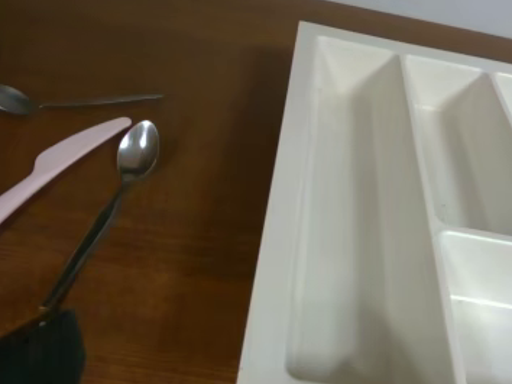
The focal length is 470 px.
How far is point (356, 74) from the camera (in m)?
0.417
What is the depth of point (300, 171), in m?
0.266
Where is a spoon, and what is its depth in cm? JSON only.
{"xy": [138, 151], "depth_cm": 30.7}
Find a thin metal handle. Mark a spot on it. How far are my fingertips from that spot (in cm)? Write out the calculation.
Where the fingertips would meet: pixel (304, 331), depth ~ 9.5 cm
Thin metal handle: pixel (80, 257), depth ~ 25.8 cm
Forward = object depth - fingertip depth = 25.8 - 9.5 = 16.3 cm
Right of the fingertips ~ -12.5 cm
Down from the fingertips ~ 1.7 cm
Distance = sqrt(forward**2 + right**2 + down**2) = sqrt(16.3**2 + (-12.5)**2 + 1.7**2) = 20.6 cm
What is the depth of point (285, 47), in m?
0.483
